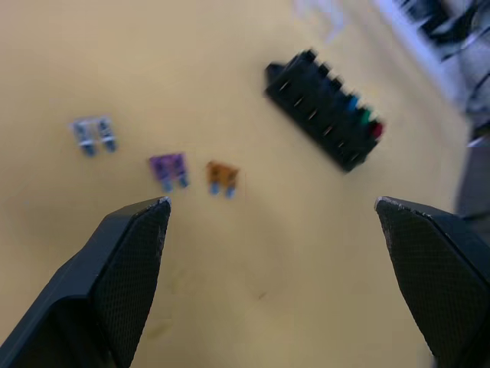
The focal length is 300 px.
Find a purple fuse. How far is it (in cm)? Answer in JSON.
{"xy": [165, 171], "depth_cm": 16.0}
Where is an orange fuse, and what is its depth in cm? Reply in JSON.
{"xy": [220, 175], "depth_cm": 18.0}
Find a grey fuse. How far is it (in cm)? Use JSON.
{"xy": [93, 135], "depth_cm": 15.1}
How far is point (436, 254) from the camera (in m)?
0.070
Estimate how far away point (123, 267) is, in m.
0.066
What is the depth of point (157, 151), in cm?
16.7
